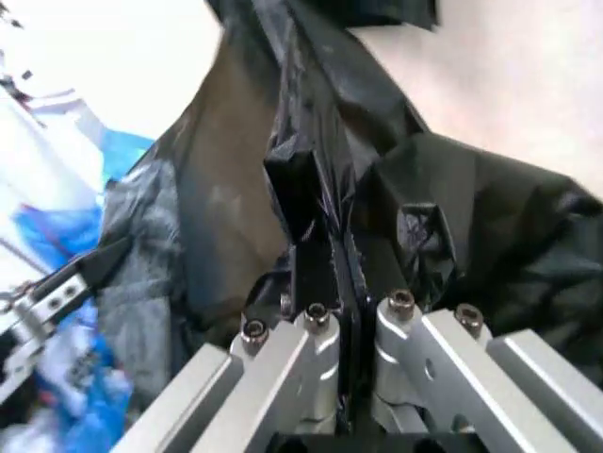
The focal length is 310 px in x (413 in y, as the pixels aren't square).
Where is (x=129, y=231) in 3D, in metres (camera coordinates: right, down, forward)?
(-0.120, 0.001, 0.219)

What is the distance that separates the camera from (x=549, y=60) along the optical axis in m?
0.346

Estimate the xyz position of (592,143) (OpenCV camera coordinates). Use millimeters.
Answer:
(378, -82, 386)

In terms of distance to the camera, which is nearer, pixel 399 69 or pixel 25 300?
pixel 25 300

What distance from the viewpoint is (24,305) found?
8.49 inches

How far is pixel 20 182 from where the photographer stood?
38.40 inches

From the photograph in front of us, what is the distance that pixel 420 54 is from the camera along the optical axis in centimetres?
38.5

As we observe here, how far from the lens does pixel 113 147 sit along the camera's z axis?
2.097 feet

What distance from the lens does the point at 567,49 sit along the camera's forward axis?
0.334m

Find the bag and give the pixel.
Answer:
[471, 217]

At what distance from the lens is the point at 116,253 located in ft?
0.714

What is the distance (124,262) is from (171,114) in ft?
1.392

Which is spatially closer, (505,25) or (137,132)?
(505,25)

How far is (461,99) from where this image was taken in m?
0.403

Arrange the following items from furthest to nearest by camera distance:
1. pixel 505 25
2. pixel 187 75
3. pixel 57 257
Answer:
pixel 57 257
pixel 187 75
pixel 505 25

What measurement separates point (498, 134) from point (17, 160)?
1.300 m

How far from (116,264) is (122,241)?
14 mm

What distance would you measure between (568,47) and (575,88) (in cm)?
4.3
